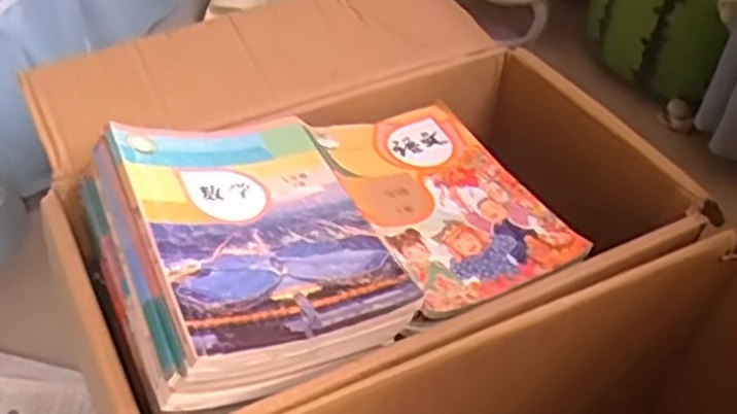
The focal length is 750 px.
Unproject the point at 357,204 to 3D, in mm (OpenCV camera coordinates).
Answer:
(-10, -2, 703)

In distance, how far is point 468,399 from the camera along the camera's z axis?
63.5 cm

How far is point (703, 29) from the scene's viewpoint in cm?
110.7

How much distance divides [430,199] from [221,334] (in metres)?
0.28

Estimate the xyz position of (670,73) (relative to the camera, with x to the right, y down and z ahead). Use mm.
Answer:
(487, -215, 1213)

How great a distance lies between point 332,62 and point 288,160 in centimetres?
15.2

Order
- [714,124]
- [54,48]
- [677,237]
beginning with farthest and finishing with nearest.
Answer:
1. [714,124]
2. [54,48]
3. [677,237]

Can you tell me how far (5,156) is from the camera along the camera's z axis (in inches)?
38.37

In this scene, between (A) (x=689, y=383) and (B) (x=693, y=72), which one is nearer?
(A) (x=689, y=383)

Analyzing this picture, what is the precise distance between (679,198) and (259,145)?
400mm

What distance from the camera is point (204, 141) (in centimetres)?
70.2

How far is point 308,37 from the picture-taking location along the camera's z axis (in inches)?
32.60

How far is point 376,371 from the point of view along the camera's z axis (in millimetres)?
570

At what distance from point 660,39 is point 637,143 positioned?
1.643ft

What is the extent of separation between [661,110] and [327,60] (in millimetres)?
678

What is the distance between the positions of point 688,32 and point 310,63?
2.121 ft

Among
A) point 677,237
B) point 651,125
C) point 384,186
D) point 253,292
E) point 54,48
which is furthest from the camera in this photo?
point 651,125

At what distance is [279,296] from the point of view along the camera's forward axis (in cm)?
57.5

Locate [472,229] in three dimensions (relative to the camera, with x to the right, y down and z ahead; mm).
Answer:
(99, 21, 710)

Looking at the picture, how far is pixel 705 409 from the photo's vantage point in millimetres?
726

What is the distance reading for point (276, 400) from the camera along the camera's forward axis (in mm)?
547

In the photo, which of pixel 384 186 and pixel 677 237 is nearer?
pixel 677 237

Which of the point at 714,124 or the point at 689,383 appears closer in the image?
the point at 689,383
